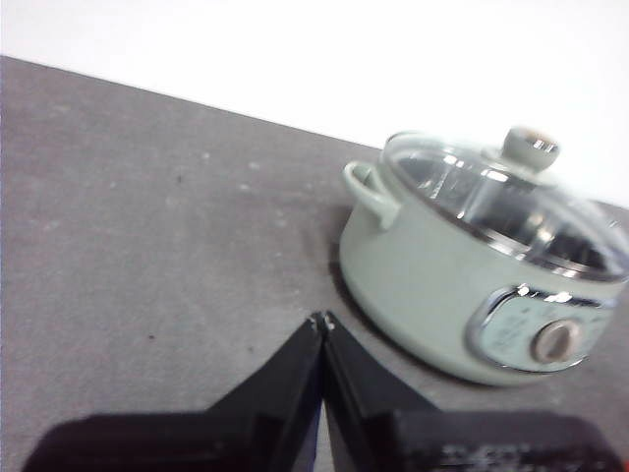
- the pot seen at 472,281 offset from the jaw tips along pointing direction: 7.0 inches
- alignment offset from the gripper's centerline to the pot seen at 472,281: right 4.3 inches / down 2.8 inches
